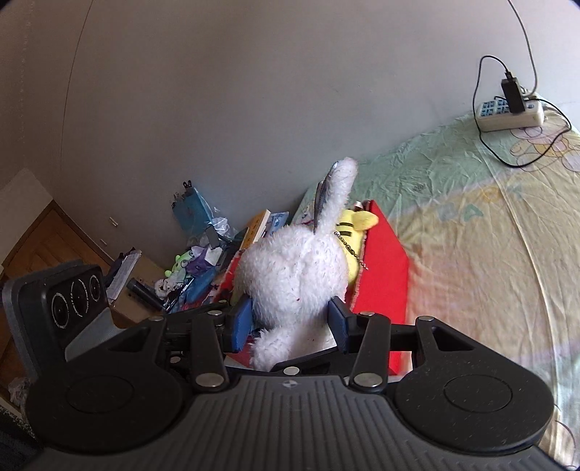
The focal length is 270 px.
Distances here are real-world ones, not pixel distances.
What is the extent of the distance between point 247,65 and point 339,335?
768 millimetres

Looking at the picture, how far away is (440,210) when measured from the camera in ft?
1.358

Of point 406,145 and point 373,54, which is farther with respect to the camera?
point 406,145

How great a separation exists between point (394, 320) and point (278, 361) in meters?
0.232

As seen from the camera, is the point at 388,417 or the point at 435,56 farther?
the point at 435,56

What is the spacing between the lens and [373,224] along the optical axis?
29.7cm

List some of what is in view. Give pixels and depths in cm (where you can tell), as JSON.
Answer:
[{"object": "pale printed sheet", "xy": [471, 225], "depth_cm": 34.7}, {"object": "rabbit", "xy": [294, 275], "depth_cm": 13.2}, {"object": "open red box", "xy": [384, 275], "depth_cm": 30.8}, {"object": "charger", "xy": [513, 95]}]

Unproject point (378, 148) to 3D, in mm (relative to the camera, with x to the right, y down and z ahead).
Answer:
(248, -249, 717)

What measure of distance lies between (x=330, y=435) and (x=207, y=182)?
109.3 cm

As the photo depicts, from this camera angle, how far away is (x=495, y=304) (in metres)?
0.246

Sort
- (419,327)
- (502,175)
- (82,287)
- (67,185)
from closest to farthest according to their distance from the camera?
(419,327) → (82,287) → (502,175) → (67,185)

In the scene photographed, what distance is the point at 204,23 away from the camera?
568 mm

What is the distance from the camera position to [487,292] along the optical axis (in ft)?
0.863

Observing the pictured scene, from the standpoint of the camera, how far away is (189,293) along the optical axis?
0.919 meters

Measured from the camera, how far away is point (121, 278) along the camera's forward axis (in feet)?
3.987

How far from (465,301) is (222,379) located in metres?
0.328

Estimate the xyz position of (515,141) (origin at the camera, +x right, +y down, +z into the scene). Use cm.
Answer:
(43.5, -18.3, 36.7)

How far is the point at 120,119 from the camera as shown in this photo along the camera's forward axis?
3.048 ft
